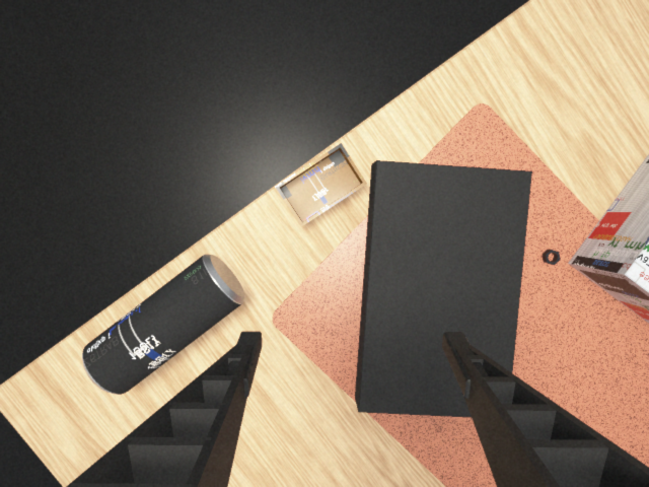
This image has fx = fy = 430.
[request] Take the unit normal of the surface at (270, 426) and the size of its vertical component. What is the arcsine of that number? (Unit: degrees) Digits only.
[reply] 90
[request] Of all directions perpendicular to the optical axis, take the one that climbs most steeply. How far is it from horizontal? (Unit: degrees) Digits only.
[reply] 5
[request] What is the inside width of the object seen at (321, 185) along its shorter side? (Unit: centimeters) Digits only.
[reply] 4
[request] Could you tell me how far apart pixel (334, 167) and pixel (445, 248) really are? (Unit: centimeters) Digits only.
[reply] 12
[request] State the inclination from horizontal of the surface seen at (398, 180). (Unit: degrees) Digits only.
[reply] 0
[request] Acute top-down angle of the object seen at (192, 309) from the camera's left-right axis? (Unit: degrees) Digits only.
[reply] 37
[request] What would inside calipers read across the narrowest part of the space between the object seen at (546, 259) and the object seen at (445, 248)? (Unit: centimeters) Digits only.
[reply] 3
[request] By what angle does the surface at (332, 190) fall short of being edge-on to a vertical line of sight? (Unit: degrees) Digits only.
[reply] 90
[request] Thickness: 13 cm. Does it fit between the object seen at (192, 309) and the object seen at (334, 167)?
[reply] No
